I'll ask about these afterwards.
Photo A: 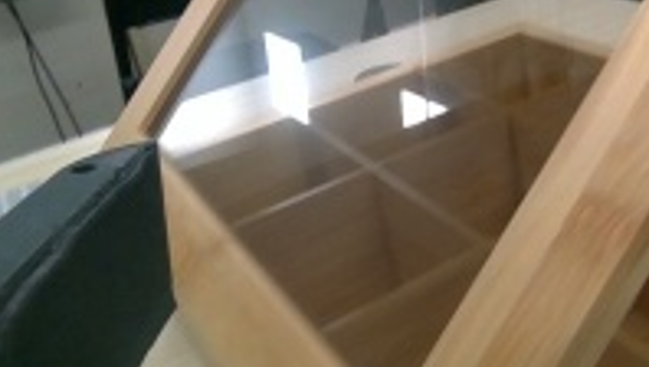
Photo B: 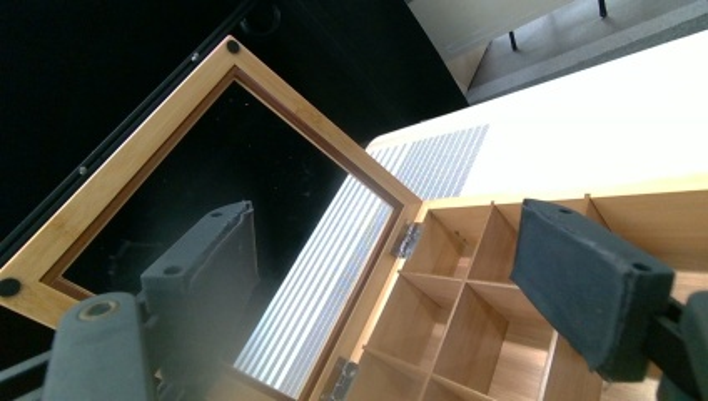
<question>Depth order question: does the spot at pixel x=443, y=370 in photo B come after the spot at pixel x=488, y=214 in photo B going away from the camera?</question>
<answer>no</answer>
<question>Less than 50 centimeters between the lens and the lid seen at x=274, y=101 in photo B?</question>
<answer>yes</answer>
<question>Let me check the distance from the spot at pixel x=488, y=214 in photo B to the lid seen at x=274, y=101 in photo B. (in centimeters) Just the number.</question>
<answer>19.5</answer>
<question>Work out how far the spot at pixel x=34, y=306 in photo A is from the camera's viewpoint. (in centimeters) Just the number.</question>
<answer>6.9</answer>
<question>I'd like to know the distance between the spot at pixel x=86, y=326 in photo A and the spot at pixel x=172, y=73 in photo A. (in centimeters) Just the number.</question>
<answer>21.0</answer>
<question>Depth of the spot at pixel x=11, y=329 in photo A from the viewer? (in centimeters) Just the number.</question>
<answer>6.6</answer>
